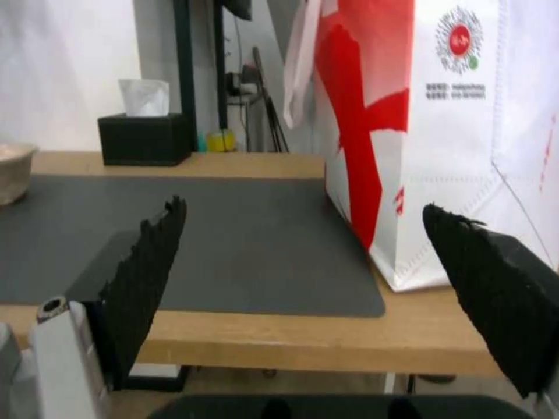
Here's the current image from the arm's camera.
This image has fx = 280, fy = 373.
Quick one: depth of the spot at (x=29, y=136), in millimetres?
918 mm
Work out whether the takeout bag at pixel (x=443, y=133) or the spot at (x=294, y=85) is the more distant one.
The spot at (x=294, y=85)
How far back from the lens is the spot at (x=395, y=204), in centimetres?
27.7 cm
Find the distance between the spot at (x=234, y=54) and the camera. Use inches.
105.2 in
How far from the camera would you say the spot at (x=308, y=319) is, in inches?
10.7 in
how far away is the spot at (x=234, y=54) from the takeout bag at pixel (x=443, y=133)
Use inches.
106.1 in
